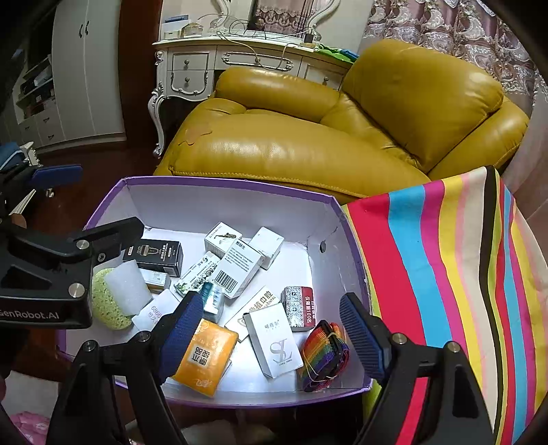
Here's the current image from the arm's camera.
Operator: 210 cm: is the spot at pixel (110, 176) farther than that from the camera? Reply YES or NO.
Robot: NO.
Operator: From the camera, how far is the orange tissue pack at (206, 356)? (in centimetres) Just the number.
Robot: 18.2
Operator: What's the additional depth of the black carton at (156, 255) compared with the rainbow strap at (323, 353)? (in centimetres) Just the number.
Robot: 6.6
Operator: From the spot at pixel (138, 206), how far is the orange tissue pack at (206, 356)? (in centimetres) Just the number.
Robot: 21.1
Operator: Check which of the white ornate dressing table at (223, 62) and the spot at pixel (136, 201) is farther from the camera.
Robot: white ornate dressing table at (223, 62)
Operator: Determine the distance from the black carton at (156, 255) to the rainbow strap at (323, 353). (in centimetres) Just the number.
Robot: 23.0
